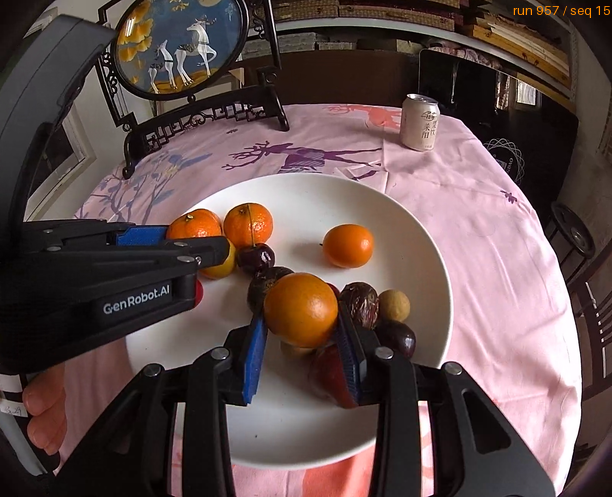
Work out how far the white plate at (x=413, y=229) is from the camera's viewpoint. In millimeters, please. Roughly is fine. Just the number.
179
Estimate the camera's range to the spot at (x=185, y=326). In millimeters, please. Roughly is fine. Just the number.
170
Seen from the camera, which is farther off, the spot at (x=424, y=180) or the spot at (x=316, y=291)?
spot at (x=424, y=180)
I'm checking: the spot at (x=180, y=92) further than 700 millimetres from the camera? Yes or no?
No
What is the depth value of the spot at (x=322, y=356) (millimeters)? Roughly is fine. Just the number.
121
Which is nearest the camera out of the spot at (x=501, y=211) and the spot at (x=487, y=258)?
spot at (x=487, y=258)
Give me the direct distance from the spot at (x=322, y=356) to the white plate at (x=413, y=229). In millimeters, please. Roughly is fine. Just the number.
125
